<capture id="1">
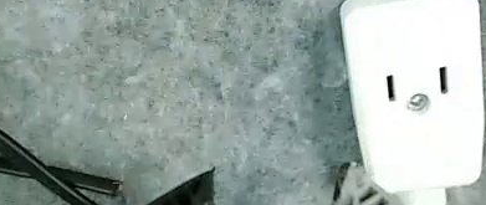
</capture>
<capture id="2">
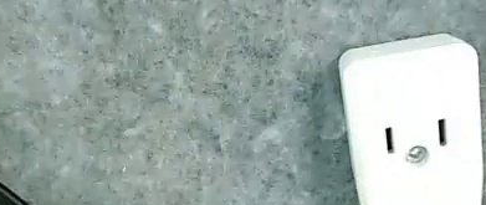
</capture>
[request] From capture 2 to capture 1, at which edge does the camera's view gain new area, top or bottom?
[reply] bottom
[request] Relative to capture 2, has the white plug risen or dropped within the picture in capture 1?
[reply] risen
